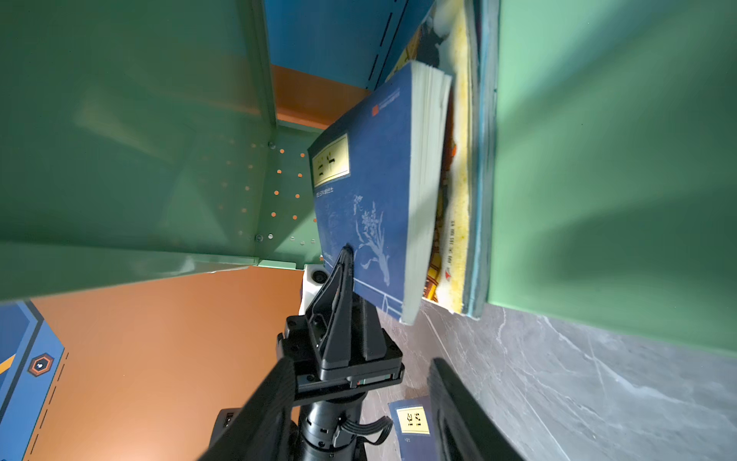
- More than 30 cm between the camera and the yellow book at pixel (459, 160)?
- No.
- what is distance of pixel (431, 271) to the camera
- 16.2 cm.
- Range to pixel (491, 364)?
- 28.0 cm.
- Pixel (135, 332) is how far from the camera?
- 69.8 cm.
- Tell me the distance between the camera and pixel (552, 45).
- 10.5 cm.
- Would pixel (509, 43) be more than 30 cm from the camera in this shot?
- No.
- Looking at this photo, would you say pixel (283, 204) is nearer to the camera than pixel (202, 279)?
- Yes.
